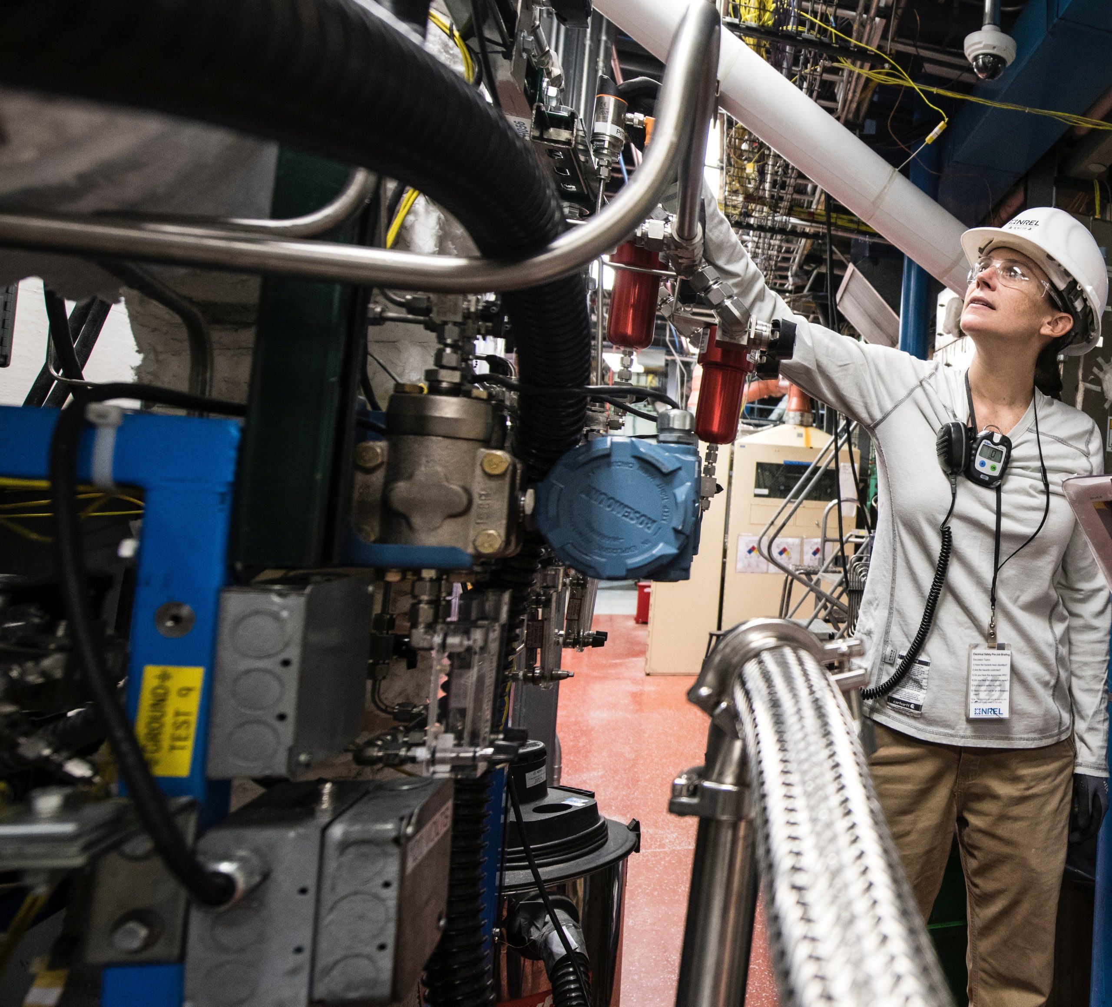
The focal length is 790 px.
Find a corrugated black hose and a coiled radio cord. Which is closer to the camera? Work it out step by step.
Corrugated black hose: pixel (465, 909), depth ≈ 79.2 cm
Coiled radio cord: pixel (928, 607), depth ≈ 130.5 cm
Comparison: 79.2 < 130.5
Closer to the camera: corrugated black hose
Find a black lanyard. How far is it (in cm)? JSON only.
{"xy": [999, 511], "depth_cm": 129.7}
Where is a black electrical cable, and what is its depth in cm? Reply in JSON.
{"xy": [90, 637], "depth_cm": 53.2}
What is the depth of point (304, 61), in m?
0.443
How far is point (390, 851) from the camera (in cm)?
58.7
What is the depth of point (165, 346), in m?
0.923
